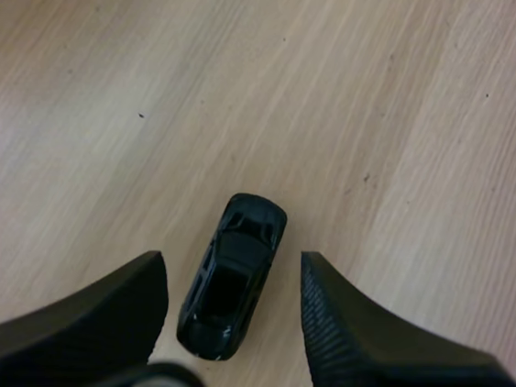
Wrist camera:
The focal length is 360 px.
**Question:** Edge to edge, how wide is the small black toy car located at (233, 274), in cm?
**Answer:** 2.6 cm wide.

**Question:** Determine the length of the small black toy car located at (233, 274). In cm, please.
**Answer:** I make the small black toy car located at (233, 274) about 6.7 cm.

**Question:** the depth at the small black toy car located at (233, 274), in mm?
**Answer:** Maybe 140 mm.

